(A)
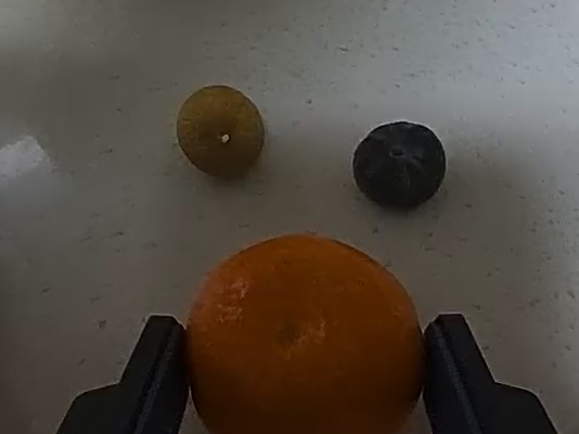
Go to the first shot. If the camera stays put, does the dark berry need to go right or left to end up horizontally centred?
left
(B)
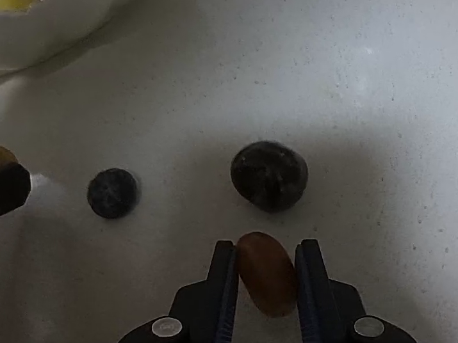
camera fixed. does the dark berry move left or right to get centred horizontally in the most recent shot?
right
